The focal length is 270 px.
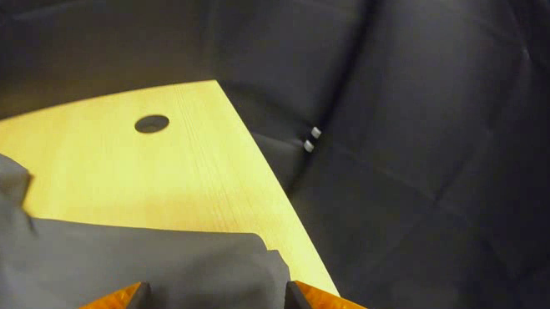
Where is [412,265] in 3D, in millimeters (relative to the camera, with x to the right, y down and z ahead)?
(409, 333, 623)

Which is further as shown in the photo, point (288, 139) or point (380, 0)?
point (288, 139)

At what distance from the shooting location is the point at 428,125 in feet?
2.004

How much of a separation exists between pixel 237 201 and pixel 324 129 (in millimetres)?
433

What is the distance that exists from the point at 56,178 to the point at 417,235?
0.795 m

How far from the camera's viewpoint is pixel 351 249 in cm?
67.4

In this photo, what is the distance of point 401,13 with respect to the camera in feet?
1.361

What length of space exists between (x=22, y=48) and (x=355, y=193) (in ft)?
2.513

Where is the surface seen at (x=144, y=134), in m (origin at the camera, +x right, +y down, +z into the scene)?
(-0.173, -0.032, 0.328)

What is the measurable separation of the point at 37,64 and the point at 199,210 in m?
0.344

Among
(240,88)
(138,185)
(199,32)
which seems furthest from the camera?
(240,88)

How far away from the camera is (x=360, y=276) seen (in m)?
0.665

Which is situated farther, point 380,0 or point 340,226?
point 340,226

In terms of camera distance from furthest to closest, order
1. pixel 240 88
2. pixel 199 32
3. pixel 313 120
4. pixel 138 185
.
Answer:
pixel 313 120 > pixel 240 88 > pixel 199 32 > pixel 138 185

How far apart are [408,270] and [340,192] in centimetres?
33.5

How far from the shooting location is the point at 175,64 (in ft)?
1.245

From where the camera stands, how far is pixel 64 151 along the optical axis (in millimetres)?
276

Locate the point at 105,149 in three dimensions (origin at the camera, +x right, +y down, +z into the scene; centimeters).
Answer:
(-21.5, -1.0, 29.3)

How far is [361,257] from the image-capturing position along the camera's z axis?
0.668 meters

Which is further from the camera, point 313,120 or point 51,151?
point 313,120

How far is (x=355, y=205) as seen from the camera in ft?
2.203

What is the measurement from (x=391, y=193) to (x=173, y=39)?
62.1 cm

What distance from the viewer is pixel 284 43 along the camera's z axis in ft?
1.354
